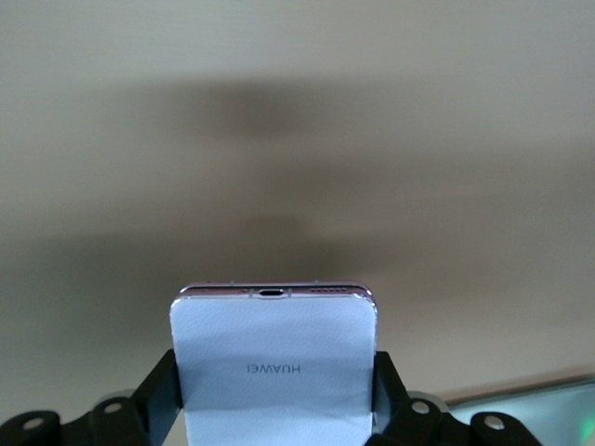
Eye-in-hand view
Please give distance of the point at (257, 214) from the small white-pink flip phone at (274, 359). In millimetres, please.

About 123 millimetres.

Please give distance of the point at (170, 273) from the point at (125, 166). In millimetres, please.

About 76 millimetres.

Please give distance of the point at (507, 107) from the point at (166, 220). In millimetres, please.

About 232 millimetres.

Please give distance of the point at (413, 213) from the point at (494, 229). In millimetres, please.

About 68 millimetres.

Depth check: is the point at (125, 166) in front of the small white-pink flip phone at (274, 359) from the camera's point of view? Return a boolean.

False

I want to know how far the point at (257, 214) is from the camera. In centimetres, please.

About 23.4 centimetres.

